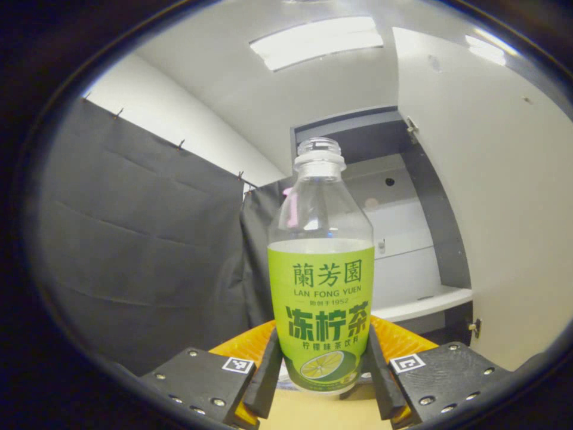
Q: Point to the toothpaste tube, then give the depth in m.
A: This image doesn't seem to have a toothpaste tube in it.
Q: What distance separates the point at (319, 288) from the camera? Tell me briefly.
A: Roughly 0.081 m.
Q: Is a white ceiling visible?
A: yep
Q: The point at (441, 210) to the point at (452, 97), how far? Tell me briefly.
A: The distance is about 0.367 m.
